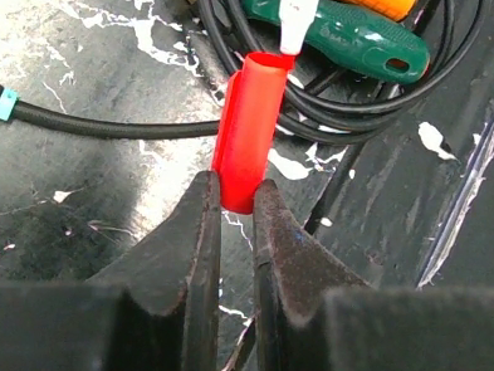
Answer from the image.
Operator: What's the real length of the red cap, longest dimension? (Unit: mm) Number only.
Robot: 41
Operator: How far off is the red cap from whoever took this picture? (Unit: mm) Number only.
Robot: 128
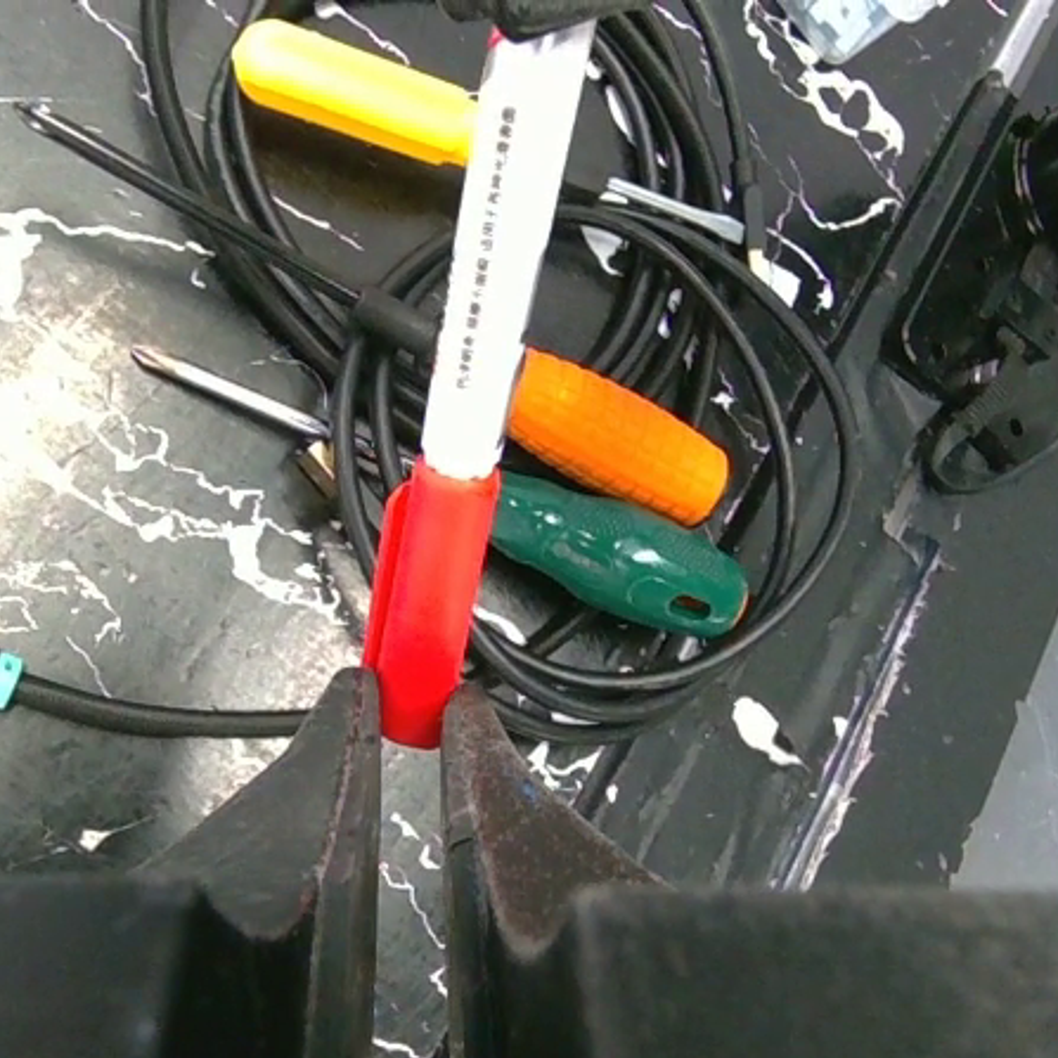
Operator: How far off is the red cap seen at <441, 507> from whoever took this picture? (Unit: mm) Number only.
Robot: 127
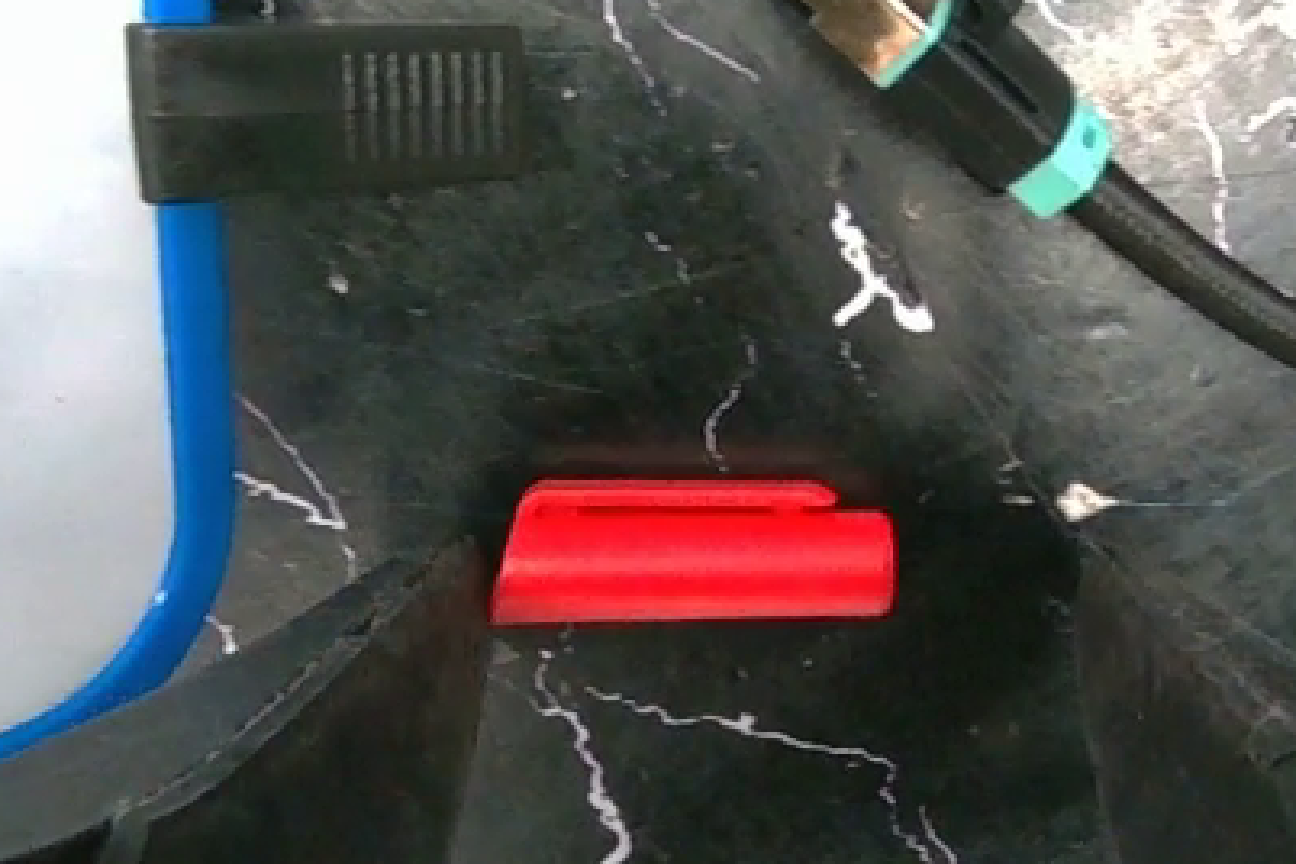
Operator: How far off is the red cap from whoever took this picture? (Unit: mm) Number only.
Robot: 140
